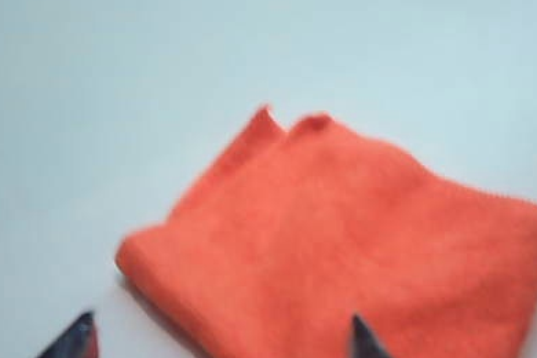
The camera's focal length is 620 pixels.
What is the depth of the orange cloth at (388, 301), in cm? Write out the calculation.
Actual size ≈ 18.2 cm
Opposite edges: (172, 209), (517, 356)
Size in the image = √((517 − 172)² + (356 − 209)²) = 375 px
Depth = focal length × actual size / size in the image = 620 × 18.2 / 375 = 30.1 cm
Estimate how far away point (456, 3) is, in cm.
49.3
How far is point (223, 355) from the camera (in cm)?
27.0
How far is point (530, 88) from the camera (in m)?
0.413
